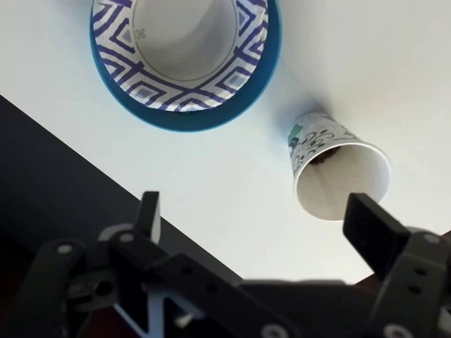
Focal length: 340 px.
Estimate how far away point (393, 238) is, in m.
0.124
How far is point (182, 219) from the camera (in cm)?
49.1
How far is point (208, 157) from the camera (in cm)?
43.7
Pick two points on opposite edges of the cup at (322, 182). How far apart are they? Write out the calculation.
True size ≈ 8.4 cm
Edge pixels: (305, 210), (354, 134)
Size in the image = √((354 − 305)² + (210 − 134)²) = 90 px
